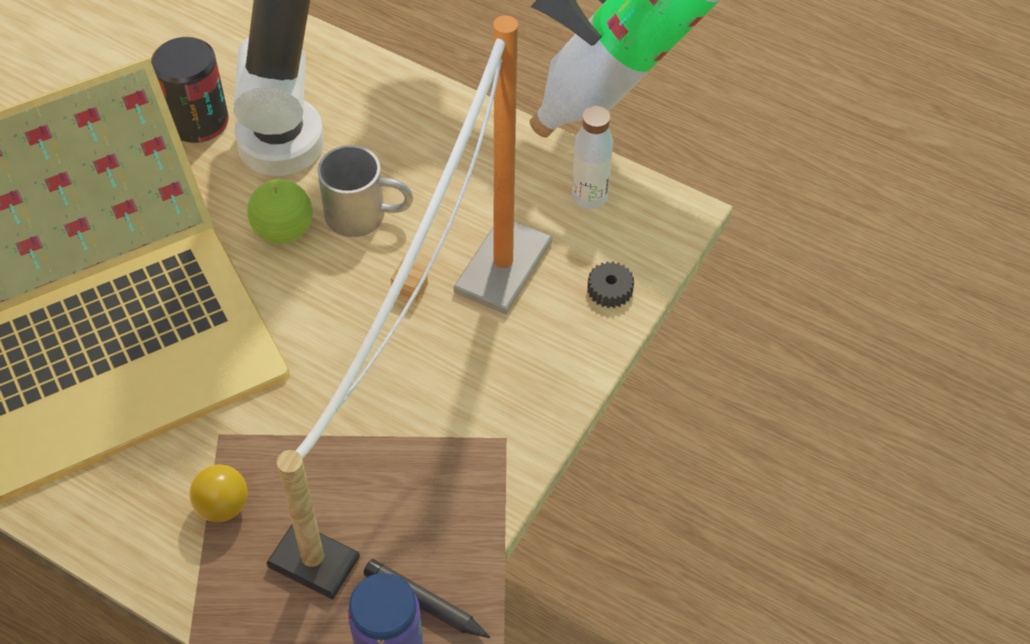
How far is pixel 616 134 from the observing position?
2552 millimetres

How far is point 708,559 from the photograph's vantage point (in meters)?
2.091

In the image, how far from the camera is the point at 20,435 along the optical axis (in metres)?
1.481

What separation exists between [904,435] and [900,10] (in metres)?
0.940

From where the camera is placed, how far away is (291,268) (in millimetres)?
1621

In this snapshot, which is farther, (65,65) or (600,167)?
(65,65)

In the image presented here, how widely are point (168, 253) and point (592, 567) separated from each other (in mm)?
810

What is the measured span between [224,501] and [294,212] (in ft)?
1.166

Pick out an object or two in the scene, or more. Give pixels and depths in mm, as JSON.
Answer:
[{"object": "bottle", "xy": [613, 56], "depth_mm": 1562}, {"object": "mug", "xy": [360, 203], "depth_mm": 1601}]

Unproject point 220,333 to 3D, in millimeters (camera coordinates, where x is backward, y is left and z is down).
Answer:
(-1556, 319, 13)

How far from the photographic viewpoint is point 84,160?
5.107 feet

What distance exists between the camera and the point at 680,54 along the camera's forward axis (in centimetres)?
266.6

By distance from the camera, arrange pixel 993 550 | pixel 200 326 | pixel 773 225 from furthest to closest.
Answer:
pixel 773 225 → pixel 993 550 → pixel 200 326

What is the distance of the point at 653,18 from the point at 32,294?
738mm

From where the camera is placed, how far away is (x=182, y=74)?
5.370 ft

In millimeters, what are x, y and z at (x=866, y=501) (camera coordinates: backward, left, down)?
(-2147, -525, 269)

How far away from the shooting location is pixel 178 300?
1.578 m

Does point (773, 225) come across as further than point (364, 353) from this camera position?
Yes
